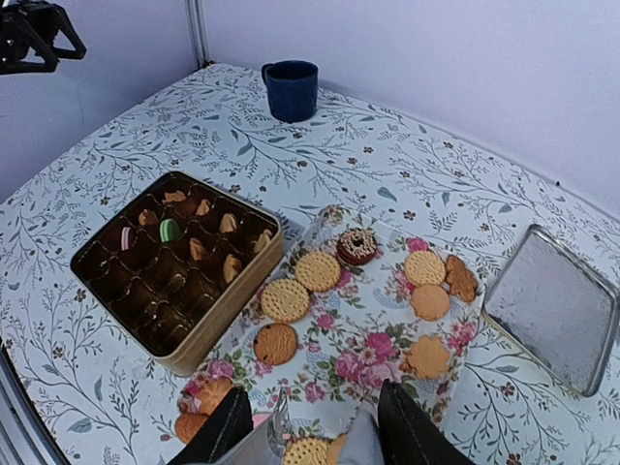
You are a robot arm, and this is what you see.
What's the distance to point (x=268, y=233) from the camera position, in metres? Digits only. 0.346
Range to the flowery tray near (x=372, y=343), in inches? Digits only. 11.8
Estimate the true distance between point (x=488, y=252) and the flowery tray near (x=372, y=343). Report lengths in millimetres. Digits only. 197
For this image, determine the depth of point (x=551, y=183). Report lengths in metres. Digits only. 0.463
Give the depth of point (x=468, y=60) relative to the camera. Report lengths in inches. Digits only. 17.8
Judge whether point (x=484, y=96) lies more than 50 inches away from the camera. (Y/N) N.
